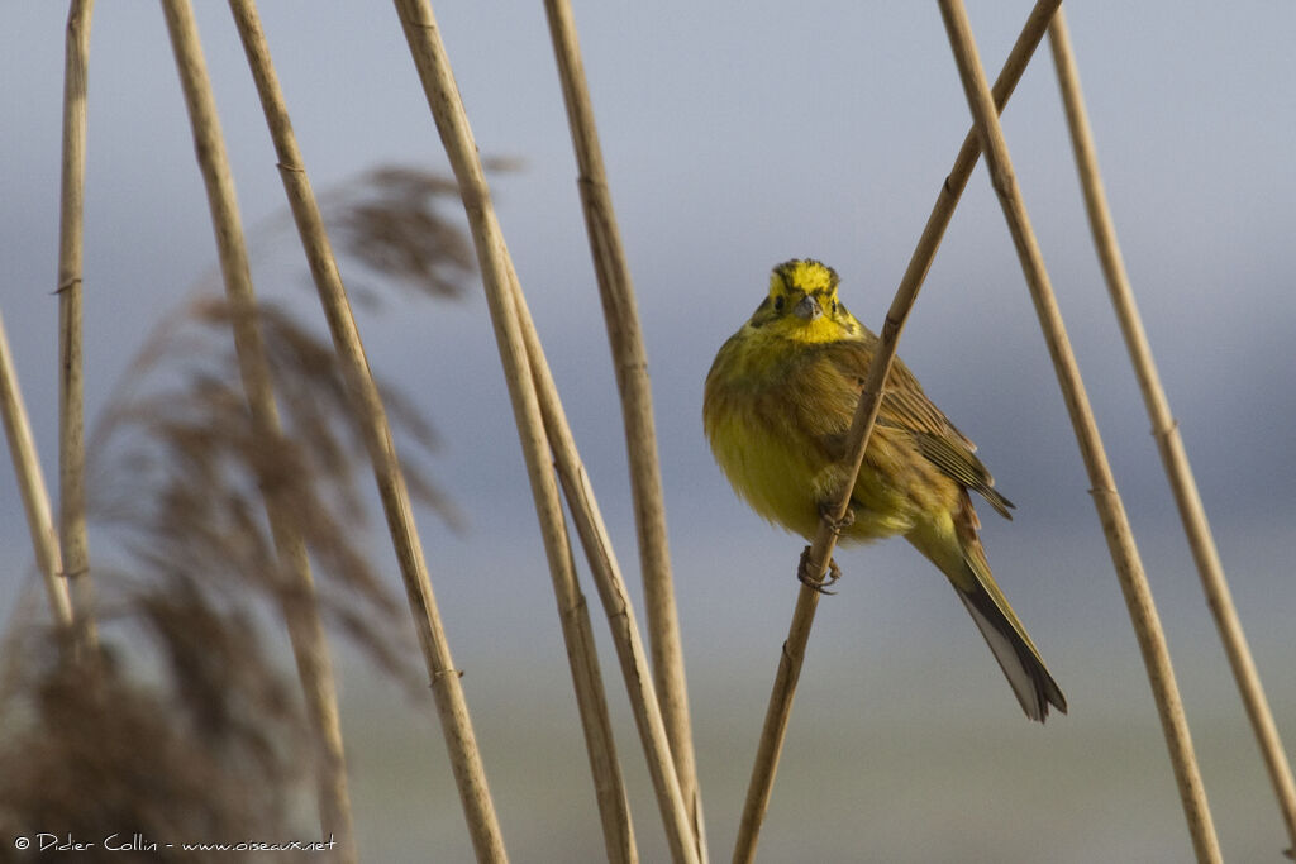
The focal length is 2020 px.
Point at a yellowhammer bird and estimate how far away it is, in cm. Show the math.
Pixel: (897, 475)
Endpoints: (746, 327), (1065, 711)
Size in pixels = sqrt((1065 - 746)**2 + (711 - 327)**2) = 499 px
Physical size ~ 14.0 cm
Distance = focal length * physical size / size in pixels = 2020 * 14.0 / 499 = 56.7 cm
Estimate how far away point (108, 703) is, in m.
0.31
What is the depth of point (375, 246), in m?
0.35
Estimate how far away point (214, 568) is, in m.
0.31
